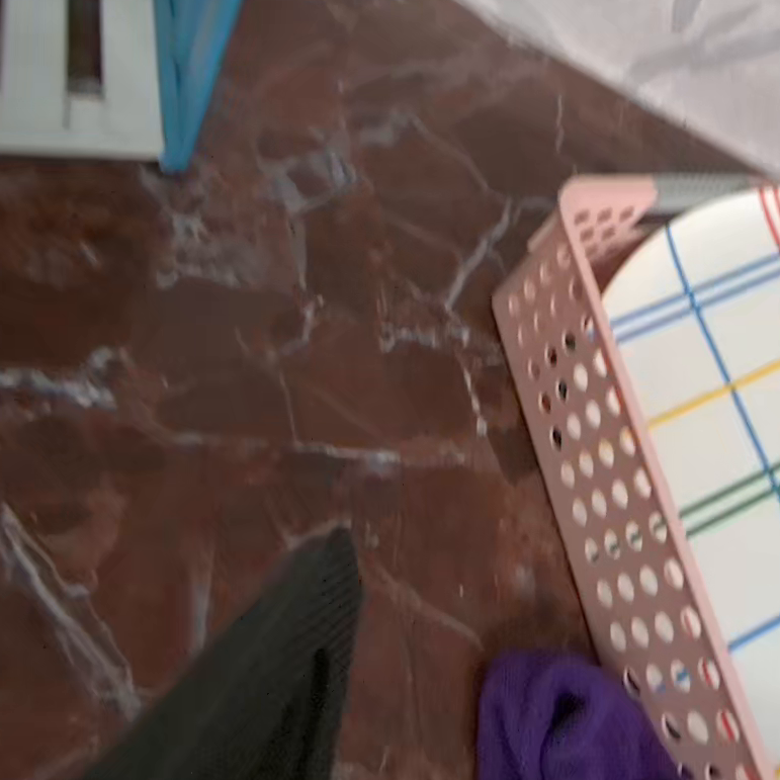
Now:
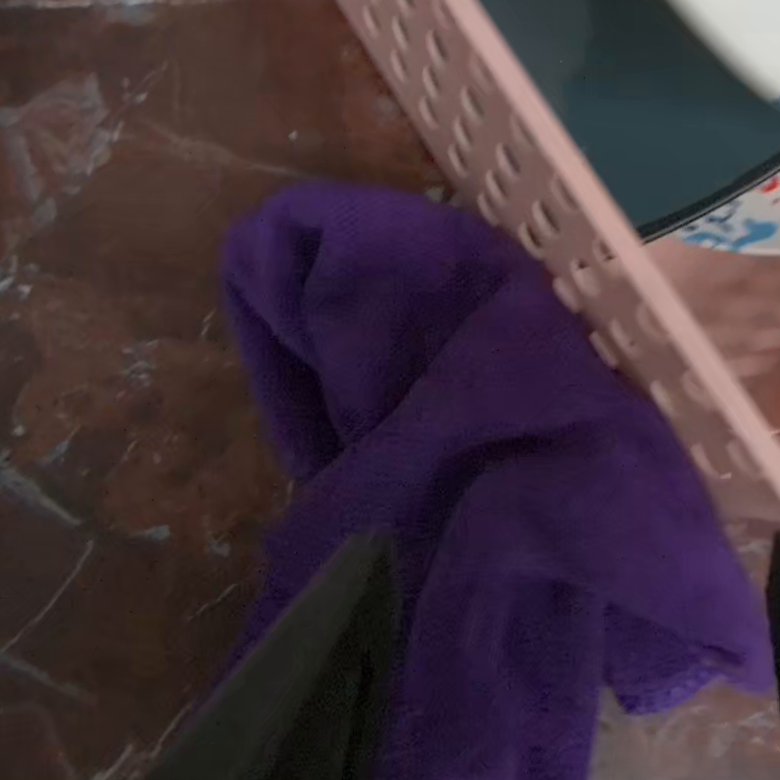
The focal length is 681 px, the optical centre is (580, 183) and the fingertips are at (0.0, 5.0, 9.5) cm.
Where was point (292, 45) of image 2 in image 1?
[471, 511]
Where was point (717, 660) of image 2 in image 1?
out of view
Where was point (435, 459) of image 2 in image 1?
out of view
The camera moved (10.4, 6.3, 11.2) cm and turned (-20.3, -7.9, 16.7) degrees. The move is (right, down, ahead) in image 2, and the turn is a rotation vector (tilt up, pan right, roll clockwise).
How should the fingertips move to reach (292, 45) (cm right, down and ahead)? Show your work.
Match in image 1: (471, 511)
Lens distortion: small
With the camera's turn undone = (471, 511) rotated by (20.3, 7.9, -16.7) degrees = (627, 252)
Parallax in x = 627 - 292 = 335 px
Pixels from centre = 627 - 580 = 47 px
Depth = (focal length * move right - pixels from centre * move ahead) / parallax = (681 * 10.4 - 47 * 11.2) / 335 = (7082.4 - 526.4) / 335 = 6556 / 335 = 19.6 cm
Right of the camera ~ -8.3 cm
Down from the camera ~ -3.7 cm
Offset = (right, down, depth) - fingertips = (-8.3, -3.7, 19.6) - (0.0, 5.0, 9.5) = (-8.3, -8.7, 10.1) cm
Would the fingertips close on that exact spot? no
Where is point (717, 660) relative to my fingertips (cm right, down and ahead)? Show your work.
Match in image 1: out of view, so can't triangulate
Depth by eye ~ 15.5 cm
Right of the camera ~ 3.1 cm
Down from the camera ~ 10.2 cm
Offset = (right, down, depth) - fingertips = (3.1, 10.2, 15.5) - (0.0, 5.0, 9.5) = (3.1, 5.2, 6.0) cm
Would the fingertips close on that exact spot? no
